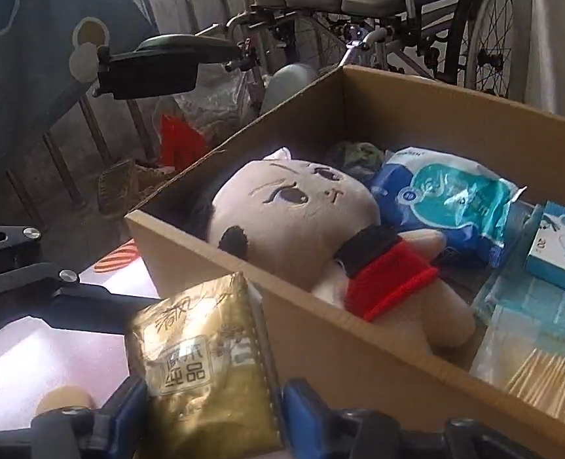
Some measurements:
Say whether the plush doll at <311, 228> sits closer to the lens than pixel <313, 446> does. (yes/no)

No

Ranking pixel <380, 98> and the gold tissue pack at <207, 372> by distance from the camera, which comes out farther? Reply in plain English.

Between pixel <380, 98> and the gold tissue pack at <207, 372>, the one lying at greater depth is pixel <380, 98>.

please estimate depth for pixel <71, 134>
Reply in plain English.

Along the camera's viewing axis, pixel <71, 134> is 151.8cm out.

From the camera, how far is pixel <31, 448>? Reply in plain English.

Relative to the camera, pixel <31, 448> sits at a depth of 7.0cm.

Of pixel <431, 304> and pixel <152, 135>, which has the smaller depth? Reply in plain English.

Checking pixel <431, 304> against pixel <152, 135>, the one with less depth is pixel <431, 304>.

How far away from the viewer does pixel <48, 145> sit? Reply in plain English.

The depth of pixel <48, 145> is 143.9cm.

